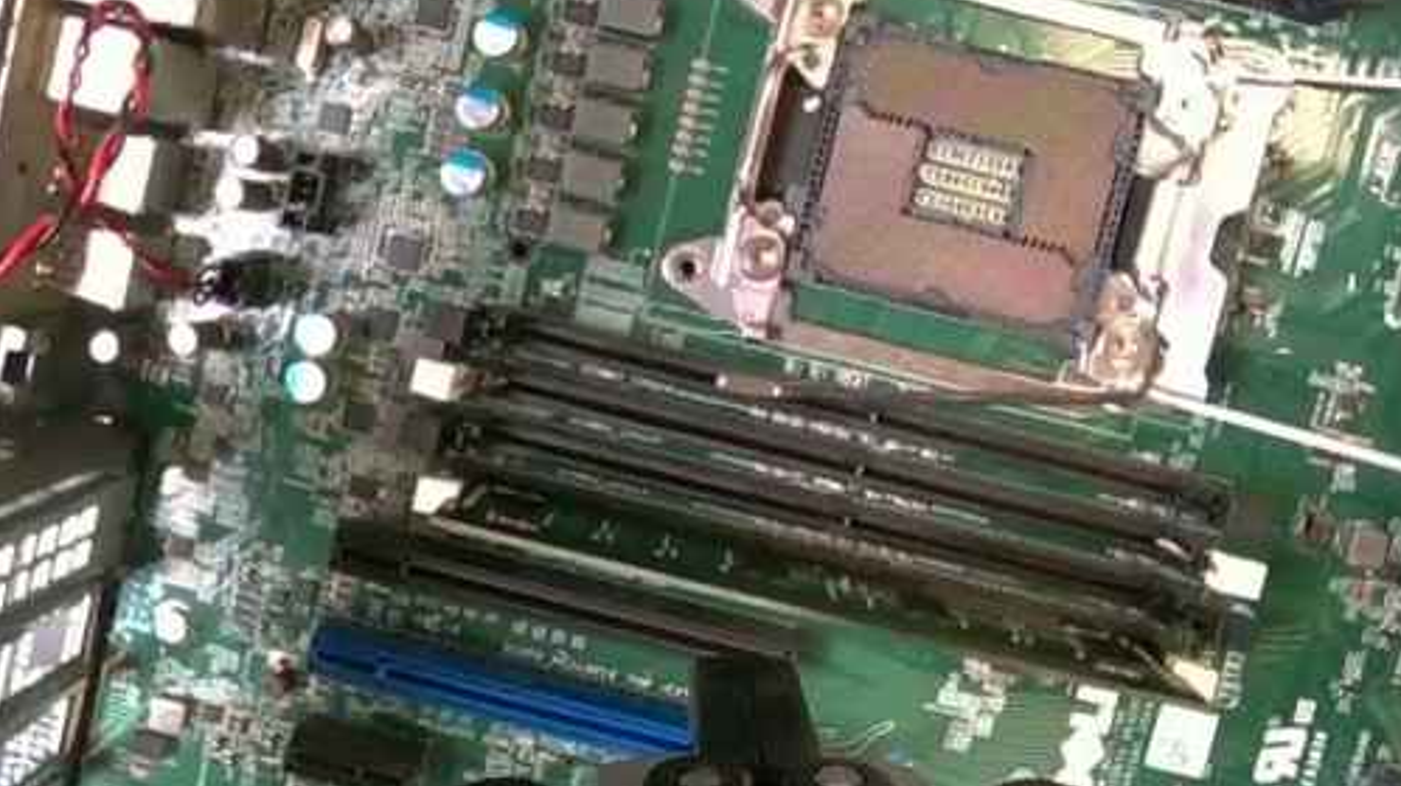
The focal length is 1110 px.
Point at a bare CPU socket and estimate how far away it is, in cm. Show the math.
Location: (975, 189)
Edges: (818, 145), (1119, 213)
Size in the image = √((1119 − 818)² + (213 − 145)²) = 309 px
Actual size ≈ 5.8 cm
Distance = focal length × actual size / size in the image = 1110 × 5.8 / 309 = 20.8 cm
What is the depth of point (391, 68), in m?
0.214
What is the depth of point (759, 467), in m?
0.213
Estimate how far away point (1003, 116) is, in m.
0.208
